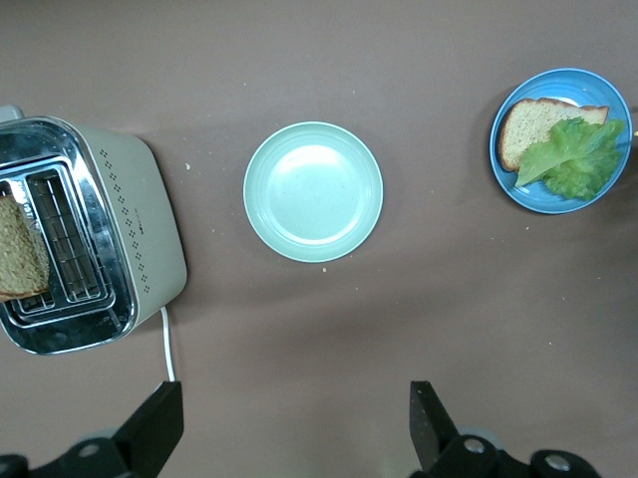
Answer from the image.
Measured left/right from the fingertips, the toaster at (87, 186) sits 23.1 cm left.
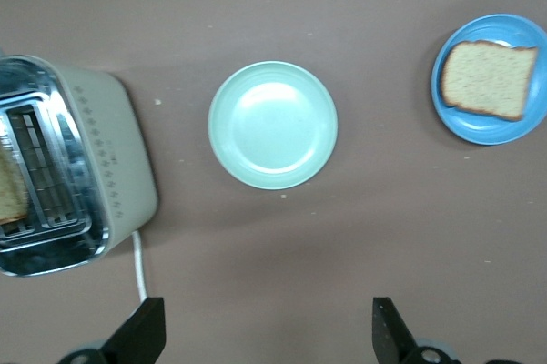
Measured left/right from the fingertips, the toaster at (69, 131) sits 23.8 cm left.
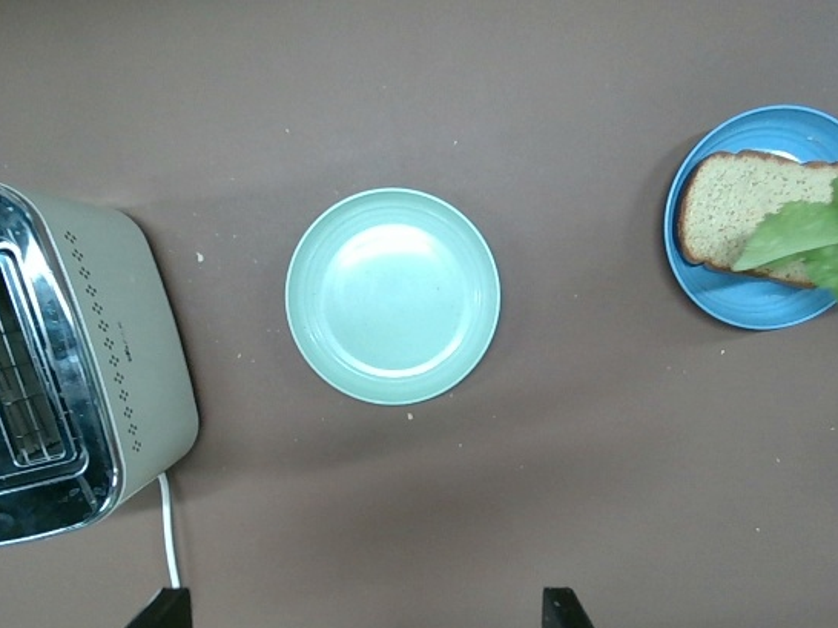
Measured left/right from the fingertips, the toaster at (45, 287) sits 23.1 cm left.
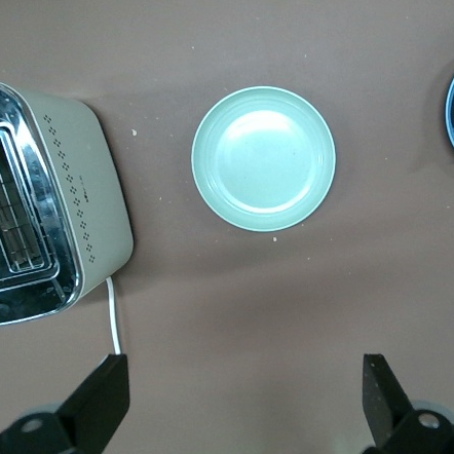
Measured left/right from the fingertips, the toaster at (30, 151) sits 23.0 cm left.
